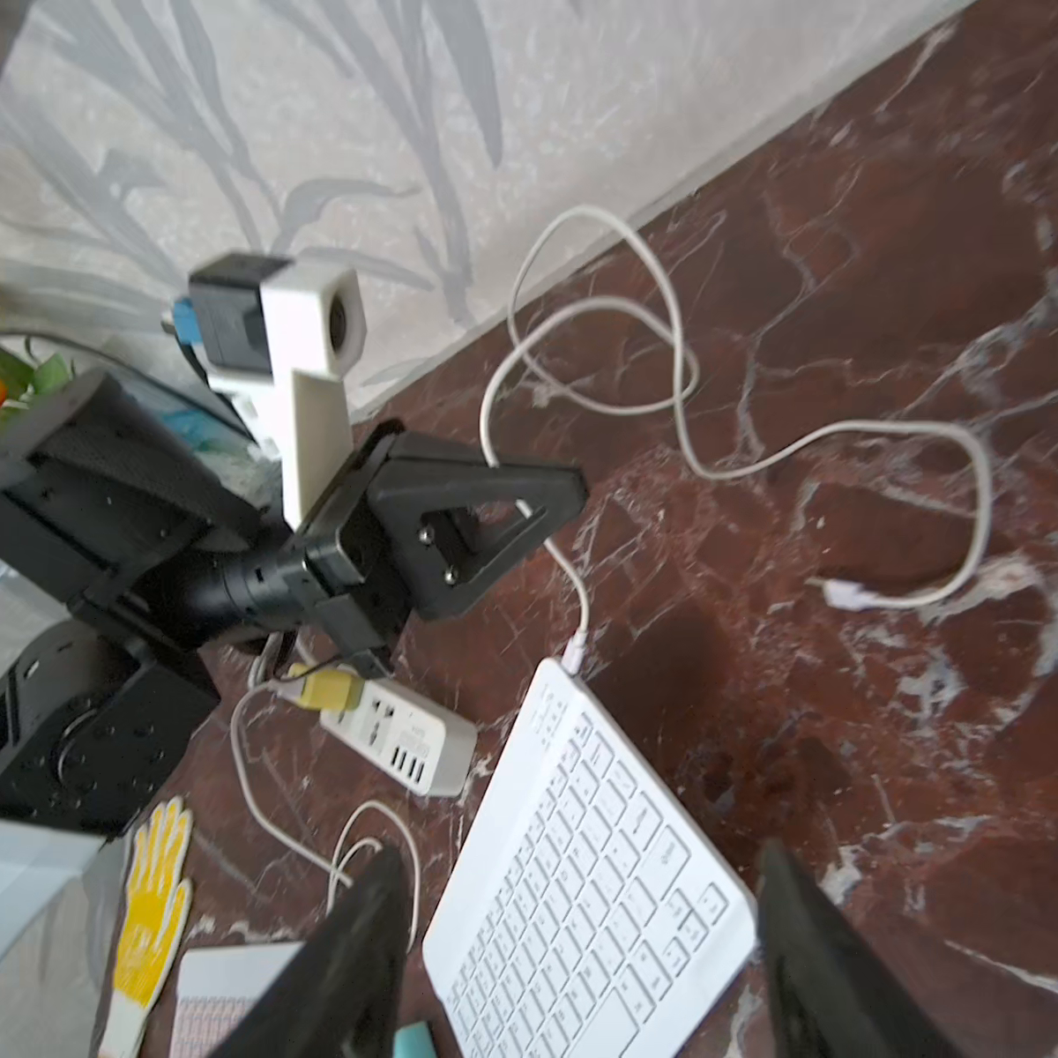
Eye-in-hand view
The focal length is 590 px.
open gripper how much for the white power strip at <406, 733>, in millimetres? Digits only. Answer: 57
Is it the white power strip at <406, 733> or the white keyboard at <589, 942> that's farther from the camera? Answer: white power strip
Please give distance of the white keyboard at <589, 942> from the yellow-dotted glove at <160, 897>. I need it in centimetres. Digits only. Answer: 59.9
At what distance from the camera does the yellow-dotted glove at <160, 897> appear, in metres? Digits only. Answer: 0.633
